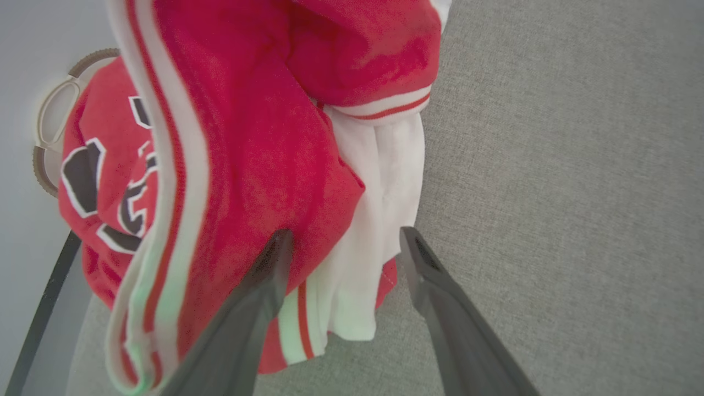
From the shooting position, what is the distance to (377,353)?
137 millimetres

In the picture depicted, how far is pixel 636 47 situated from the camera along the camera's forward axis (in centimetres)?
16.8

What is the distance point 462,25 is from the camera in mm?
176

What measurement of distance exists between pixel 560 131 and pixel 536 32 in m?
0.071

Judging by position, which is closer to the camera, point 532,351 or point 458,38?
point 532,351

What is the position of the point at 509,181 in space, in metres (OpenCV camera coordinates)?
(0.088, -0.004, 0.150)

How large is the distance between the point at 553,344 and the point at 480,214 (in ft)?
0.241

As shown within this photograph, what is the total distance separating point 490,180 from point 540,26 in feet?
0.376

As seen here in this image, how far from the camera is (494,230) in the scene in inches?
5.70

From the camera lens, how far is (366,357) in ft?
0.450

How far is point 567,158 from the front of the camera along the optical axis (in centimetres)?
15.1

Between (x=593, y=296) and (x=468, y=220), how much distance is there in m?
0.074

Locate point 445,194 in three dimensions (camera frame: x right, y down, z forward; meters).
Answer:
(0.052, 0.003, 0.150)

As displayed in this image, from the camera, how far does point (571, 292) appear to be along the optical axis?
13.6cm

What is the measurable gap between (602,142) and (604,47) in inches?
2.75

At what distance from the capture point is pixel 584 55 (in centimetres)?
16.7

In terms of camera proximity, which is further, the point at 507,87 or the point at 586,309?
the point at 507,87

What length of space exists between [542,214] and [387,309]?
0.099 metres

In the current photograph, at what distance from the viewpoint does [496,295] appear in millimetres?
138

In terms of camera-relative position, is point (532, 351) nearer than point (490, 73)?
Yes

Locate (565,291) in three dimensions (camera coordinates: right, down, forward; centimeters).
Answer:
(11.1, 5.3, 13.7)
